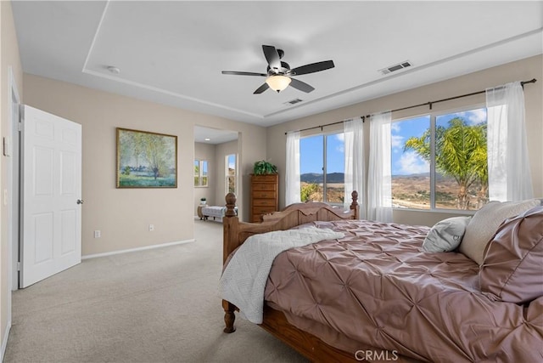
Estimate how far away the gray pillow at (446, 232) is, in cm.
179.5
